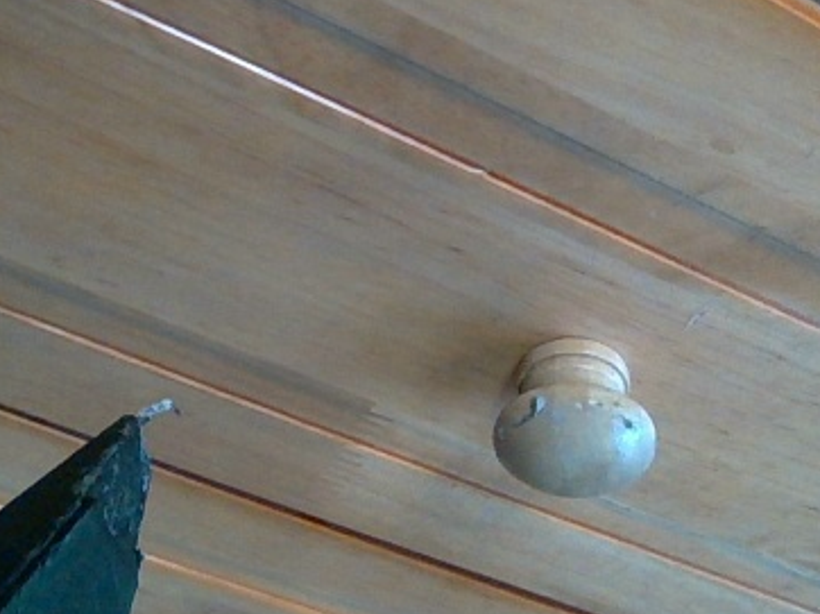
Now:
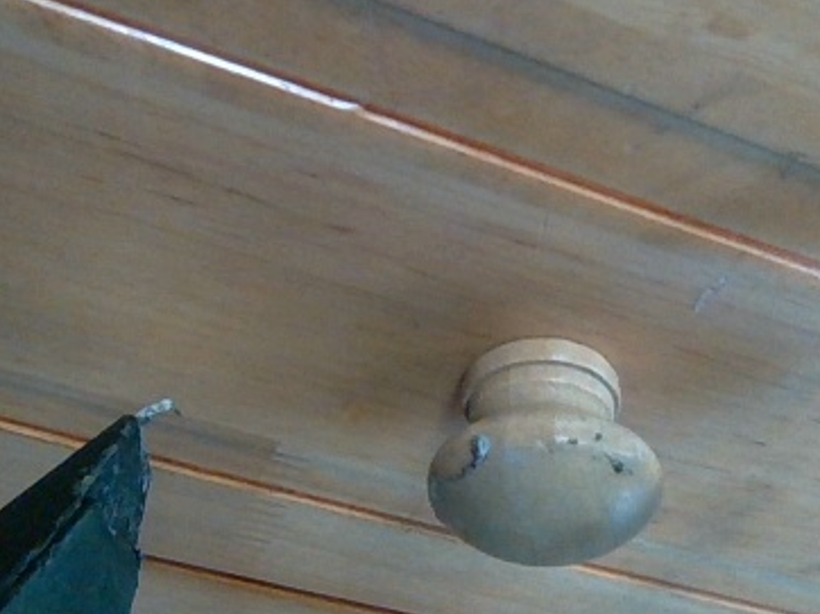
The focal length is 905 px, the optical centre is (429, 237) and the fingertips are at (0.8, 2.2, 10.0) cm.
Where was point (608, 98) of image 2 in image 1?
[644, 181]
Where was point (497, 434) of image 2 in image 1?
[549, 396]
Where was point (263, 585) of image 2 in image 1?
[328, 526]
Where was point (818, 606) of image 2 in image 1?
[760, 576]
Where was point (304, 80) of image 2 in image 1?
[452, 152]
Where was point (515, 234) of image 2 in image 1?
[572, 263]
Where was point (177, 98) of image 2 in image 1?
[367, 154]
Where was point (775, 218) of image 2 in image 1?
[745, 268]
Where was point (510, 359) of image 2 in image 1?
[556, 350]
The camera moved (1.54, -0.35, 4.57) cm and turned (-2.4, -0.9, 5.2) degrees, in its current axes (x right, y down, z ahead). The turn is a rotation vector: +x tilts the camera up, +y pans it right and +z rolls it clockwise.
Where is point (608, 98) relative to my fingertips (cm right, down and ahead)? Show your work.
Match in image 1: (644, 181)
Lens distortion: small
Corrected for the turn = (644, 181) rotated by (2.4, 0.9, -5.2) degrees = (652, 122)
Parallax in x = 652 - 608 = 44 px
Pixels from centre = 652 - 429 = 223 px
Depth = (focal length * move right - pixels from centre * move ahead) / parallax = (905 * 1.54 - 223 * 4.57) / 44 = (1393.7 - 1019.11) / 44 = 374.59 / 44 = 8.5 cm
Right of the camera = (x - centre x) * depth / focal length = (608 - 429) * 8.5 / 905 = 1.7 cm
Down from the camera = (y - centre y) * depth / focal length = (98 - 237) * 8.5 / 905 = -1.3 cm
From the fingertips = (right, down, depth) - fingertips = (1.7, -1.3, 8.5) - (0.8, 2.2, 10.0) = (0.9, -3.5, -1.5) cm
Between the fingers? no
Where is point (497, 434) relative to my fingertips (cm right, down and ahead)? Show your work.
Match in image 1: (549, 396)
Lens distortion: small
Corrected for the turn = (549, 396) rotated by (2.4, 0.9, -5.2) degrees = (575, 345)
Parallax in y = 345 - 434 = -89 px
Pixels from centre = 345 - 237 = 108 px
Depth = (focal length * move down - pixels from centre * move ahead) / parallax = (905 * (-0.35) - 108 * 4.57) / (-89) = (-316.75 - 493.56) / (-89) = -810.31 / (-89) = 9.1 cm
Right of the camera = (x - centre x) * depth / focal length = (497 - 429) * 9.1 / 905 = 0.7 cm
Down from the camera = (y - centre y) * depth / focal length = (434 - 237) * 9.1 / 905 = 2.0 cm
From the fingertips = (right, down, depth) - fingertips = (0.7, 2.0, 9.1) - (0.8, 2.2, 10.0) = (-0.1, -0.2, -0.9) cm
Between the fingers? yes
